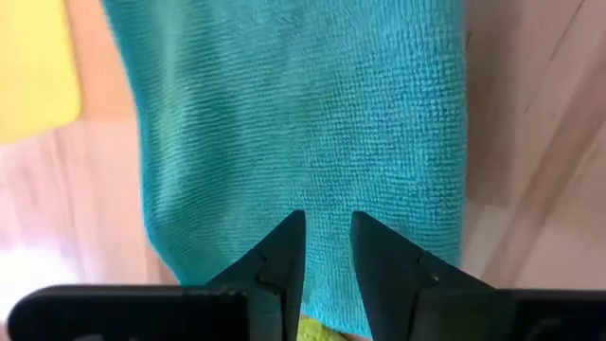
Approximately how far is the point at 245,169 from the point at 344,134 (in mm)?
49

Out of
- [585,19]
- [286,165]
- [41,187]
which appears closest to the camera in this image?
[585,19]

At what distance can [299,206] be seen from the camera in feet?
0.430

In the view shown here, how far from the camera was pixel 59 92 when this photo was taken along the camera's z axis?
0.168 m

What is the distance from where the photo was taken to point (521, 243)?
4.43 inches

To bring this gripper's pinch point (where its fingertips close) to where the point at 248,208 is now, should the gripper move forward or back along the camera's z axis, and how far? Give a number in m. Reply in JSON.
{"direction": "forward", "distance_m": 0.032}

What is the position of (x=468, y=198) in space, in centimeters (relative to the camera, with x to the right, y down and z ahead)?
(6.1, 0.9, 11.5)

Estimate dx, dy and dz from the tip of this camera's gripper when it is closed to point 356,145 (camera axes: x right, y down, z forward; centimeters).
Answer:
(0.9, -2.9, 0.5)

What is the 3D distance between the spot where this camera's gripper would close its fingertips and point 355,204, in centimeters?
1.6

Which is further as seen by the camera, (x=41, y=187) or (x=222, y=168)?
(x=41, y=187)

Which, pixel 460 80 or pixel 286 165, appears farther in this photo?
pixel 286 165

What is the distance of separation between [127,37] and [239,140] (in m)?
0.068

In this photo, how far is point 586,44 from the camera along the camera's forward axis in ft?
0.295

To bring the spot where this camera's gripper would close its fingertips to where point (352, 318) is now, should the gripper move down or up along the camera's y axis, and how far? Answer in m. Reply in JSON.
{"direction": "down", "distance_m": 0.045}

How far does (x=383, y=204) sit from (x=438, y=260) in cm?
4.7

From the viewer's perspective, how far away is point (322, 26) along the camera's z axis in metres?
0.107

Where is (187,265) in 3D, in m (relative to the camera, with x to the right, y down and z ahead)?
(-0.059, 0.047, 0.154)

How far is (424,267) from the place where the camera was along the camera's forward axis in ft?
0.218

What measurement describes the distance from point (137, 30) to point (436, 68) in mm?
125

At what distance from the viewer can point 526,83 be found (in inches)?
3.81

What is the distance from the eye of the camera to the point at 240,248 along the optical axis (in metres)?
0.147

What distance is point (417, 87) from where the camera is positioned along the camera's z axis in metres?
0.099

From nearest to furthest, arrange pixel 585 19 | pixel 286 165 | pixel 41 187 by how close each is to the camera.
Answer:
pixel 585 19 < pixel 286 165 < pixel 41 187

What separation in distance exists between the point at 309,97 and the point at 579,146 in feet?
0.296

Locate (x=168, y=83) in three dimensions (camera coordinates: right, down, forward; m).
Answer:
(-0.061, -0.040, 0.136)

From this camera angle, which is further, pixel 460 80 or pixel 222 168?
pixel 222 168

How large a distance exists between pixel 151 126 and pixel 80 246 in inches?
5.28
